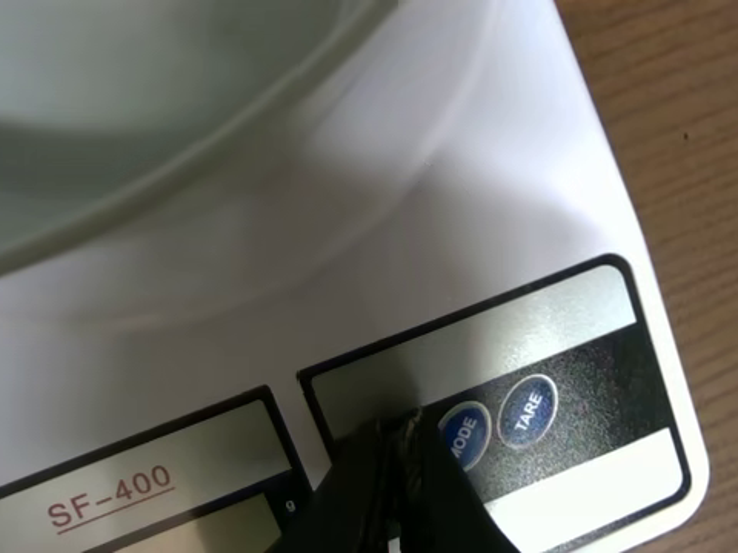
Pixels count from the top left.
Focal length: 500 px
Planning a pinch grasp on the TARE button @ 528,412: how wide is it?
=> Roughly 1.1 centimeters.
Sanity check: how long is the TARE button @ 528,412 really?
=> That's around 1.6 centimeters.
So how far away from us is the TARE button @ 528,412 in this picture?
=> Looks like 9.9 centimeters.
